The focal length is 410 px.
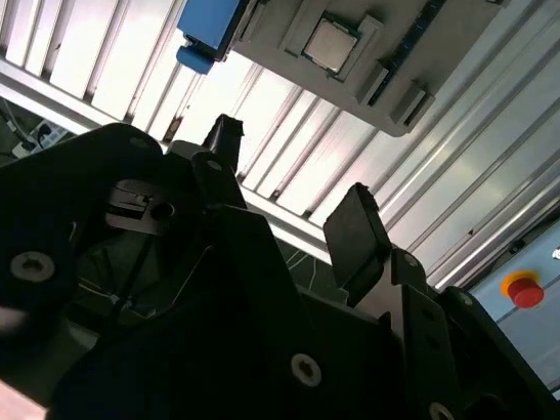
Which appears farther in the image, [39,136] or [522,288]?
[39,136]

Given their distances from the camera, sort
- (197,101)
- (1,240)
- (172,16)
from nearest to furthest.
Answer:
(1,240)
(172,16)
(197,101)

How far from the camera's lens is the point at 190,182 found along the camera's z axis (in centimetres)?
10.5

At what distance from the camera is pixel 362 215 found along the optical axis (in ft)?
0.455

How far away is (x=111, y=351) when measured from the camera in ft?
0.198

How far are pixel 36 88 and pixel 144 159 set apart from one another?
0.337 m

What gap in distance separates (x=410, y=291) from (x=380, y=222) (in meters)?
0.039

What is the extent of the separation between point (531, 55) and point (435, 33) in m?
0.088

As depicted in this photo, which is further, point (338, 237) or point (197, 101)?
point (197, 101)

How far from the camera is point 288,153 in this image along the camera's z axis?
390 millimetres

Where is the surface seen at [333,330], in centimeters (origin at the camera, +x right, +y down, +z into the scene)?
(1.1, 2.5, 8.7)

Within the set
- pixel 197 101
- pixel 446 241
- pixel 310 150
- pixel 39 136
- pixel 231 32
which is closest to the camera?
pixel 231 32

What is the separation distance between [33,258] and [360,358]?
2.47 inches

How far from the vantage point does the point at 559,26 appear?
32.3cm

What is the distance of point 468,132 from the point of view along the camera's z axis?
374mm

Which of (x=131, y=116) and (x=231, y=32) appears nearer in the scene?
(x=231, y=32)

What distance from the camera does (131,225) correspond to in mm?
94

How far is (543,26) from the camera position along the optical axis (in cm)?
32.3

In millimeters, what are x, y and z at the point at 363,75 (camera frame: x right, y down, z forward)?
(70, -112, 337)

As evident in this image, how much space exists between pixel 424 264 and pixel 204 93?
300 mm

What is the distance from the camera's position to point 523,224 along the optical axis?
42.8cm

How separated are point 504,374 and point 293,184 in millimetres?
319

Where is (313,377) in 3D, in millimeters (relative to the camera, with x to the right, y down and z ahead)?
(5, 26, 65)
